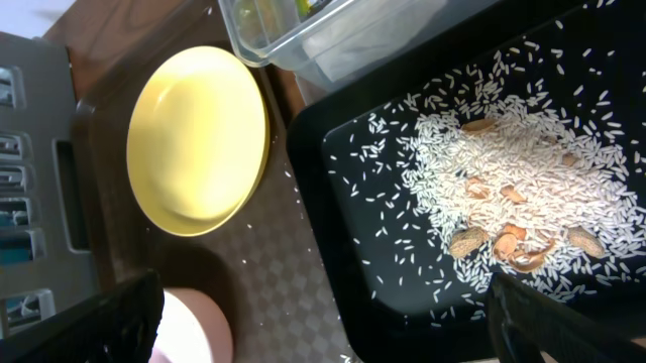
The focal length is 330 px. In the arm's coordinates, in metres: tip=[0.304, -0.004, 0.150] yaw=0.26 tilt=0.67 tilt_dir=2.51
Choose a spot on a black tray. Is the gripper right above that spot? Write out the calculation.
Black tray: at (394, 336)
Going straight down, the gripper lands at: (418, 244)
Error right in the image ≈ -0.018 m
Error up in the image ≈ -0.067 m
Image right, in the arm's axes = (cos(yaw), sin(yaw)) = (cos(0.26), sin(0.26)) = (0.966, 0.257)
Image up, in the arm's axes = (-sin(yaw), cos(yaw)) = (-0.257, 0.966)
Move = error right · image right + error up · image up = -0.018 · (0.966, 0.257) + (-0.067) · (-0.257, 0.966) = (0.000, -0.069) m
Target = tip + move = (0.304, -0.004) + (0.000, -0.069) = (0.304, -0.073) m
Distance to move = √(0.000² + (-0.069)²) = 0.069 m
Lined up (within 0.02 m)? 0.069 ≥ 0.02, so no
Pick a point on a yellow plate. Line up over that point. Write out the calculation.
Yellow plate: at (198, 134)
Going straight down, the gripper lands at: (418, 244)
Error right in the image ≈ -0.214 m
Error up in the image ≈ 0.098 m
Image right, in the arm's axes = (cos(yaw), sin(yaw)) = (cos(0.26), sin(0.26)) = (0.966, 0.257)
Image up, in the arm's axes = (-sin(yaw), cos(yaw)) = (-0.257, 0.966)
Move = error right · image right + error up · image up = -0.214 · (0.966, 0.257) + 0.098 · (-0.257, 0.966) = (-0.232, 0.040) m
Target = tip + move = (0.304, -0.004) + (-0.232, 0.040) = (0.072, 0.036) m
Distance to move = √((-0.232)² + 0.040²) = 0.235 m
Lined up to begin with (within 0.02 m)? 0.235 ≥ 0.02, so no
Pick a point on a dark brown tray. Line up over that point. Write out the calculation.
Dark brown tray: at (252, 265)
Going straight down, the gripper lands at: (418, 244)
Error right in the image ≈ -0.147 m
Error up in the image ≈ -0.027 m
Image right, in the arm's axes = (cos(yaw), sin(yaw)) = (cos(0.26), sin(0.26)) = (0.966, 0.257)
Image up, in the arm's axes = (-sin(yaw), cos(yaw)) = (-0.257, 0.966)
Move = error right · image right + error up · image up = -0.147 · (0.966, 0.257) + (-0.027) · (-0.257, 0.966) = (-0.135, -0.064) m
Target = tip + move = (0.304, -0.004) + (-0.135, -0.064) = (0.169, -0.068) m
Distance to move = √((-0.135)² + (-0.064)²) = 0.149 m
Lined up to begin with (within 0.02 m)? 0.149 ≥ 0.02, so no
